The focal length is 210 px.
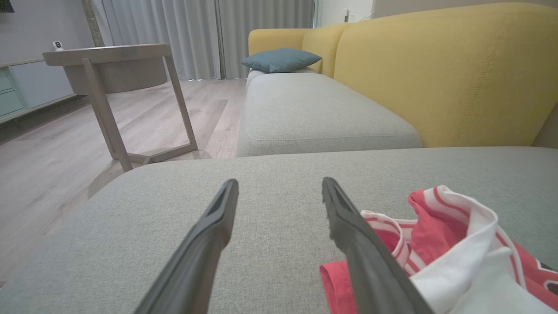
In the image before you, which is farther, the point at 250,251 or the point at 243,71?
the point at 243,71

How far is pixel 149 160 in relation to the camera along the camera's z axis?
1.09 meters

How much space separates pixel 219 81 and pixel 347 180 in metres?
3.34

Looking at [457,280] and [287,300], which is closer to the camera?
[457,280]

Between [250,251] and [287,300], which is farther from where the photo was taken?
[250,251]

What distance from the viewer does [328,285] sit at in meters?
0.19

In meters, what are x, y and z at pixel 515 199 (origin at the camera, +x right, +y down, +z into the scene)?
(0.334, 0.047, 0.283)

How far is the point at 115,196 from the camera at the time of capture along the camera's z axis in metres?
0.34

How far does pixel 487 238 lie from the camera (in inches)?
4.67

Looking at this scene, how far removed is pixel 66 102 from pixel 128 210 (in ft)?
9.98

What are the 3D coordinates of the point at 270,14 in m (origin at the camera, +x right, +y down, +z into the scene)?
(-0.132, -2.262, 3.114)

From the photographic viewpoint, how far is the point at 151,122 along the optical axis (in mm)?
1689

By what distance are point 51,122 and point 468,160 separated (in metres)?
2.72

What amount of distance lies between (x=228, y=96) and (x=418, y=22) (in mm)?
2045

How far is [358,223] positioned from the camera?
3.10 inches

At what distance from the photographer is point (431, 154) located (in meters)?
0.42

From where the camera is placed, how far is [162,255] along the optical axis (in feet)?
0.75

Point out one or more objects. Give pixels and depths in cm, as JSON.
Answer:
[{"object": "garment", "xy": [454, 253], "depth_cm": 12.2}, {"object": "blue pillow", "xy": [280, 60], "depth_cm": 155.0}, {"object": "side table", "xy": [109, 65], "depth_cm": 72.8}]
